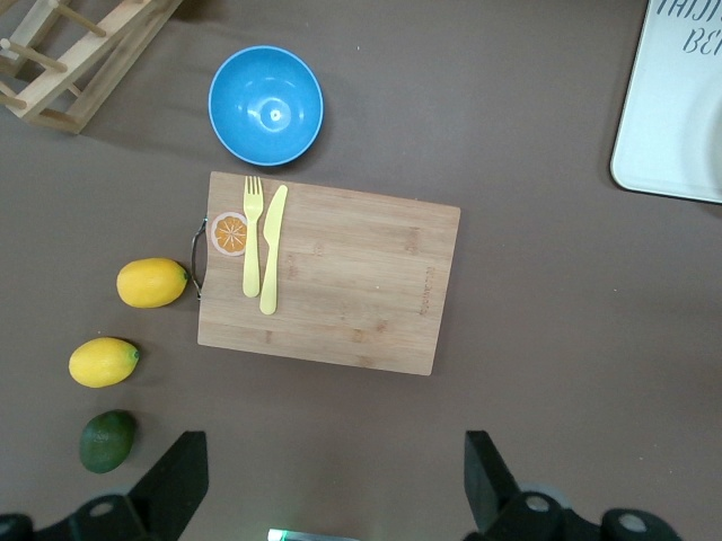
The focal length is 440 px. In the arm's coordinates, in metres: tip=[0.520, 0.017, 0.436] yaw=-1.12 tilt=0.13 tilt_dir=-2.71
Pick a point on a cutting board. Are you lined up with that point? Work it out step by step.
Cutting board: pixel (364, 258)
Going straight down, the gripper lands at: (357, 253)
Gap right in the picture ≈ 0.009 m
Gap up in the picture ≈ -0.007 m
Picture right, in the arm's axes = (cos(yaw), sin(yaw)) = (cos(-1.12), sin(-1.12)) = (0.436, -0.900)
Picture up, in the arm's axes = (-sin(yaw), cos(yaw)) = (0.900, 0.436)
Move = gap right × picture right + gap up × picture up = 0.009 × (0.436, -0.900) + (-0.007) × (0.900, 0.436) = (-0.002, -0.011) m
New position = tip + move = (0.520, 0.017) + (-0.002, -0.011) = (0.518, 0.006) m
Distance to move = √((-0.002)² + (-0.011)²) = 0.011 m
Lined up (within 0.02 m)? 0.011 < 0.02, so yes
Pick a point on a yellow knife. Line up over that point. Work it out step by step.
Yellow knife: pixel (272, 228)
Going straight down, the gripper lands at: (357, 253)
Gap right in the picture ≈ -0.111 m
Gap up in the picture ≈ 0.036 m
Picture right, in the arm's axes = (cos(yaw), sin(yaw)) = (cos(-1.12), sin(-1.12)) = (0.436, -0.900)
Picture up, in the arm's axes = (-sin(yaw), cos(yaw)) = (0.900, 0.436)
Move = gap right × picture right + gap up × picture up = -0.111 × (0.436, -0.900) + 0.036 × (0.900, 0.436) = (-0.016, 0.116) m
New position = tip + move = (0.520, 0.017) + (-0.016, 0.116) = (0.504, 0.133) m
Distance to move = √((-0.016)² + 0.116²) = 0.117 m
Already lined up (within 0.02 m)? 0.117 ≥ 0.02, so no
